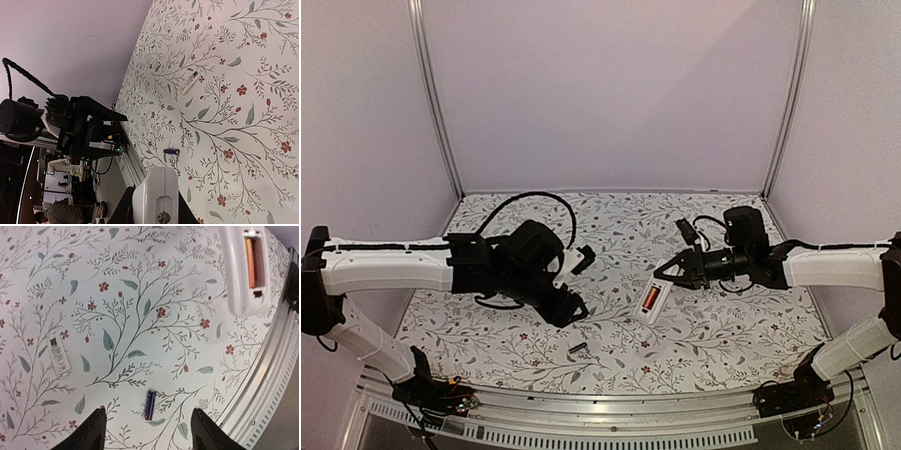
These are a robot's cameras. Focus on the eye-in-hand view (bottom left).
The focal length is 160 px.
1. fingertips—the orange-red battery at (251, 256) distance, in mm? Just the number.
148
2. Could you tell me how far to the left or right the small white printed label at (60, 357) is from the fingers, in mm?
left: 127
